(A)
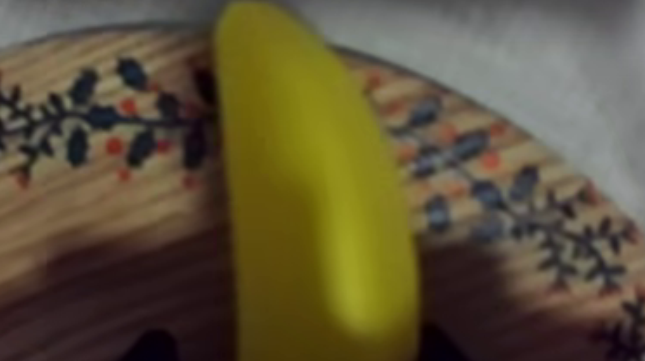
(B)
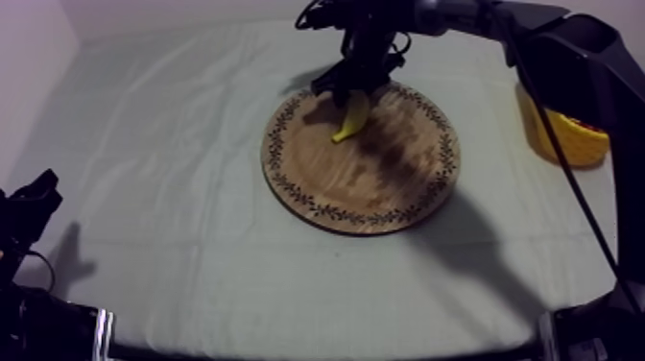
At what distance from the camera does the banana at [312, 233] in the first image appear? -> 10.0 cm
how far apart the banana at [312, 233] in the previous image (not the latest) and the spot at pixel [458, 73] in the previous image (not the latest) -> 5.7 cm
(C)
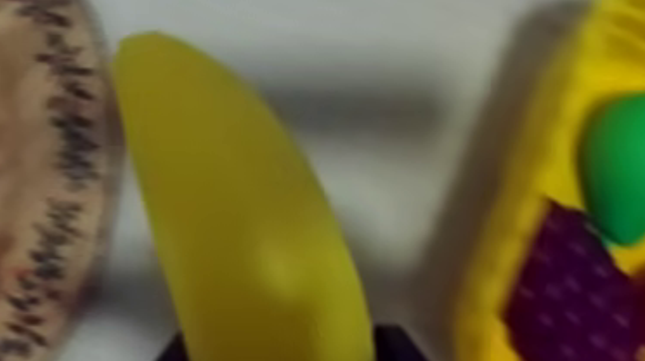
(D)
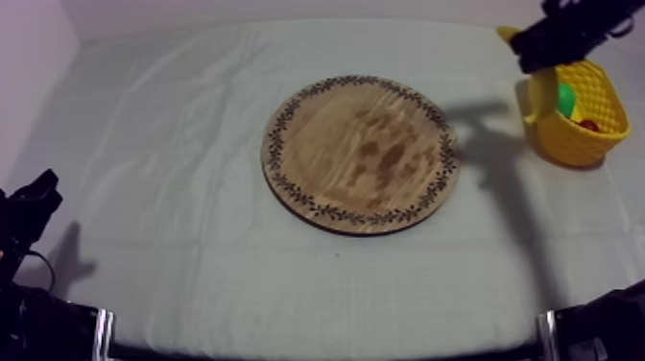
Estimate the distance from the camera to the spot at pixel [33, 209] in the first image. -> 13.0 cm
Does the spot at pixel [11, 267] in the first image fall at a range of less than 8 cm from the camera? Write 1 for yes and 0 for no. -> 0
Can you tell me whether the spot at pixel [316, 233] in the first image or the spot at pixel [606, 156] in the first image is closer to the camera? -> the spot at pixel [316, 233] in the first image
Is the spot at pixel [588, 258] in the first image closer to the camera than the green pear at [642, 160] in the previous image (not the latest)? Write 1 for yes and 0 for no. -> 1
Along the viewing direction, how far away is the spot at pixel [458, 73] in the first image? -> 13.7 cm
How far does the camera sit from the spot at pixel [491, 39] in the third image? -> 33.2 cm
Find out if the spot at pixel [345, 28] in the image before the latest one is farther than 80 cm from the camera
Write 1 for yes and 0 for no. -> 0
